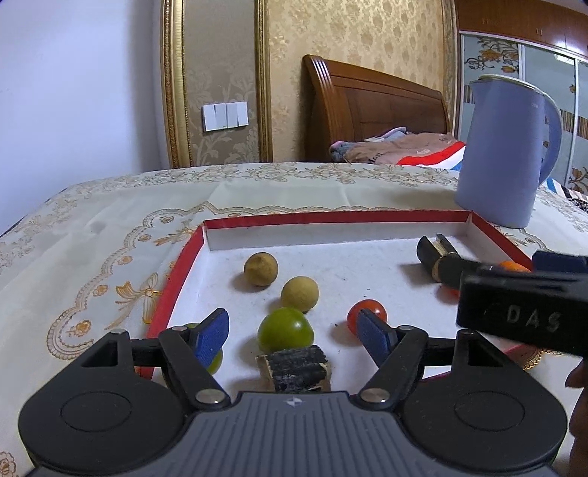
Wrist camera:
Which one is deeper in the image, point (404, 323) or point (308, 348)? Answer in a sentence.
Measured from the camera, the farther of point (308, 348) and point (404, 323) is point (404, 323).

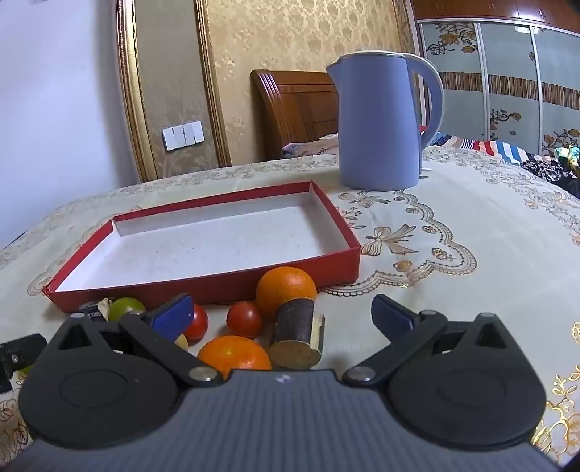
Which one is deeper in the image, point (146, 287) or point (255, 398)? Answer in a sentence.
Measured from the camera, the farther of point (255, 398) and point (146, 287) is point (146, 287).

